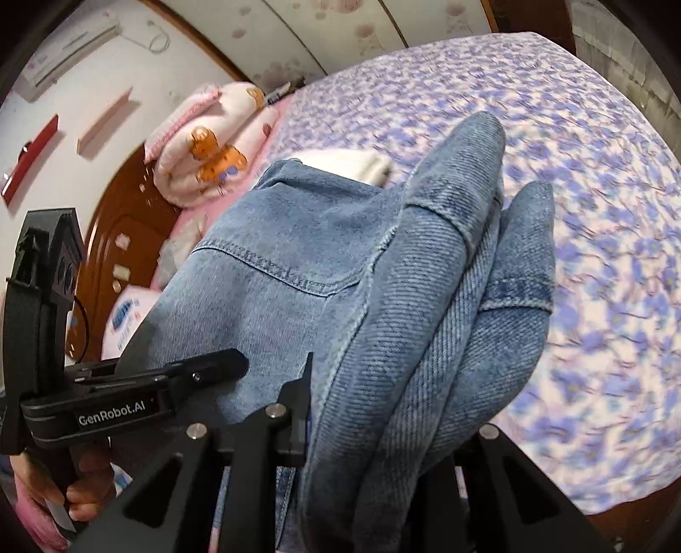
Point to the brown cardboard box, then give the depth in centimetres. Not in view
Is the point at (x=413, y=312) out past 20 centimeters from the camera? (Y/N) N
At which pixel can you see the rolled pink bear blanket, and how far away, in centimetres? (x=204, y=145), 81.8 centimeters
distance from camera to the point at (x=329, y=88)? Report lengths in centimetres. 100.4 centimeters
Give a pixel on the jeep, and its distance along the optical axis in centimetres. Not in view
